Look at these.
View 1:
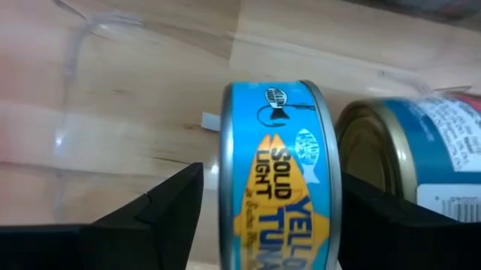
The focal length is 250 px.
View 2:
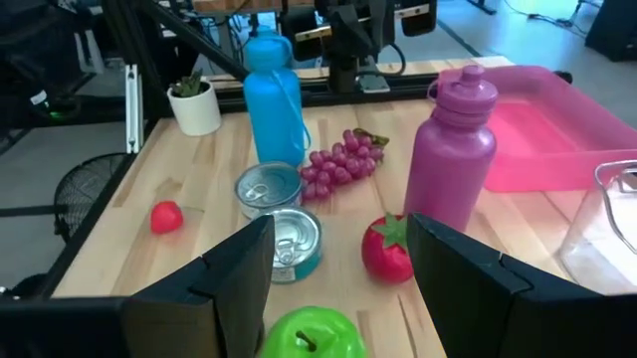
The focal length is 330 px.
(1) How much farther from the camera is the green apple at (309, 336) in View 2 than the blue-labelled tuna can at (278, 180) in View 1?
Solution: 16 cm
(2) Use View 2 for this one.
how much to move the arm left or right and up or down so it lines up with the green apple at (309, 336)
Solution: 2 cm to the left, 13 cm down
